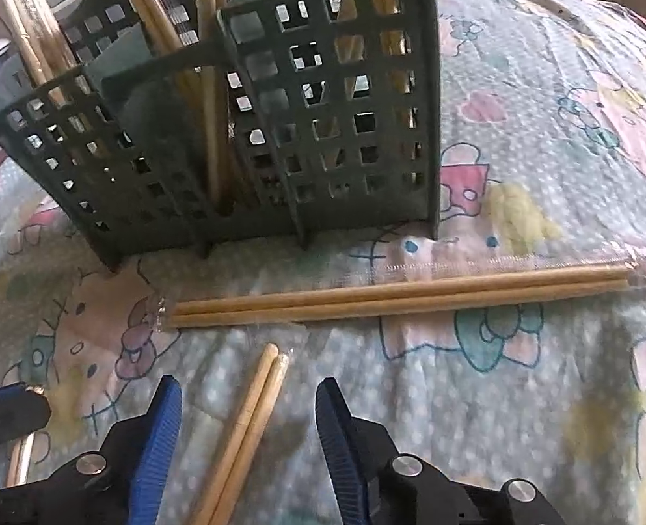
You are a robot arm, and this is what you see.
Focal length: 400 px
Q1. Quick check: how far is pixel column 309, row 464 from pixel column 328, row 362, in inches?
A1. About 1.5 in, straight-line.

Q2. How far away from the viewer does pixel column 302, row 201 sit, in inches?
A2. Depth: 6.4 in.

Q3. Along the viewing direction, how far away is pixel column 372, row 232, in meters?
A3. Somewhere near 0.170 m.

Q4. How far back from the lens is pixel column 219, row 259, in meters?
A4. 0.180 m or so.

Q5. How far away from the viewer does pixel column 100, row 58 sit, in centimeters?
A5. 11.3 cm, roughly.

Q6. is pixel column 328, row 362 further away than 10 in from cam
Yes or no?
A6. No

